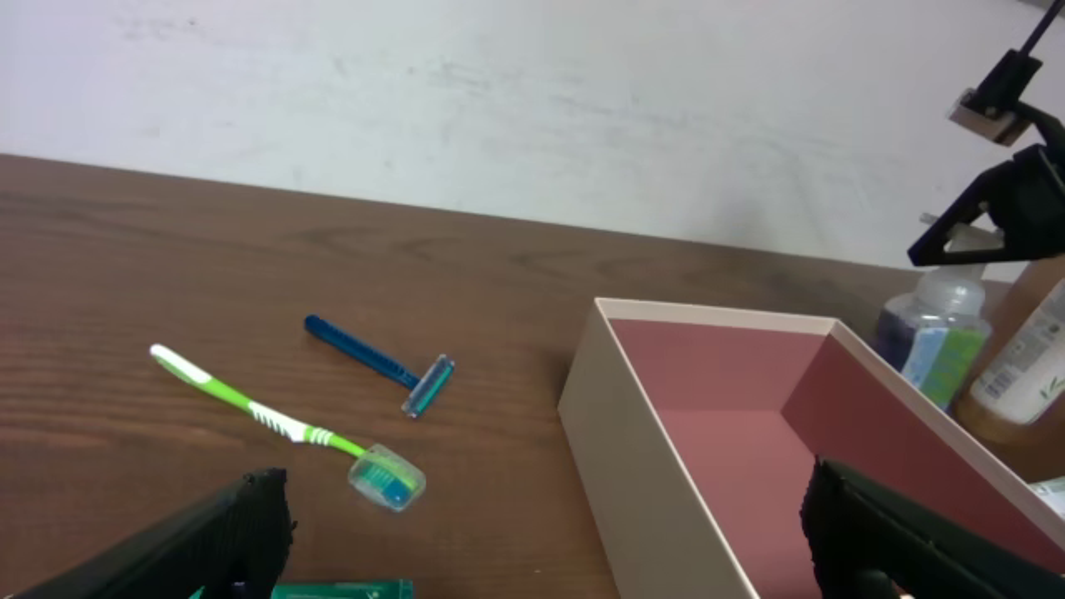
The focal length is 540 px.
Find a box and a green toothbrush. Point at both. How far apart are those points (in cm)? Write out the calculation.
Box: at (716, 393), depth ≈ 40.9 cm
Green toothbrush: at (386, 476), depth ≈ 28.8 cm
Offset in the image plane ≈ 21.7 cm
Depth offset = 40.9 - 28.8 = 12.1 cm
Distance = √(offset in the image plane² + depth offset²) = √(21.7² + 12.1²) = 24.8 cm
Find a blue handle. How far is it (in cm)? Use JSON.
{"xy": [317, 325], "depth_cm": 38.1}
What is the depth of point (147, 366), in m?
0.327
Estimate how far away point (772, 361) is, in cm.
39.9
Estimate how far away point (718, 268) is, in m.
0.658
